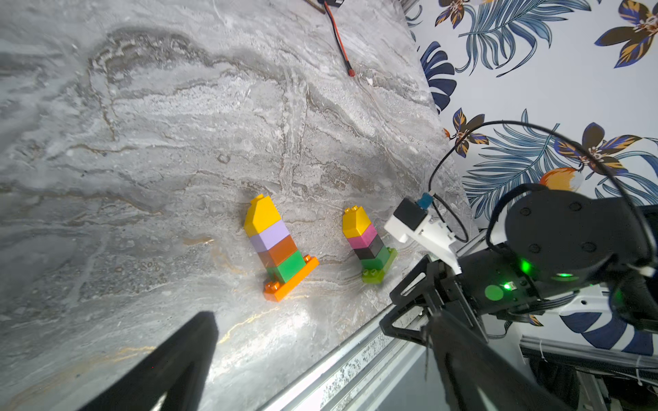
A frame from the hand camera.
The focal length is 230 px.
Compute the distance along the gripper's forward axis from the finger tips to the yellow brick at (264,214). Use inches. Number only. 6.1
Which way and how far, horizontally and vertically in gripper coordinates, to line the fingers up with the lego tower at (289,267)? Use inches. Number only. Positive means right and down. -1.5, 3.7
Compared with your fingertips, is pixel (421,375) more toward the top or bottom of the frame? bottom
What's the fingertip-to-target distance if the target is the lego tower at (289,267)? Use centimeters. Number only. 16.6
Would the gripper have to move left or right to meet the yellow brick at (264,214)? left
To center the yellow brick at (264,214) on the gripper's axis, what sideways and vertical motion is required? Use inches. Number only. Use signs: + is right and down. -2.6, 1.8
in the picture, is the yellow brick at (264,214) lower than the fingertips no
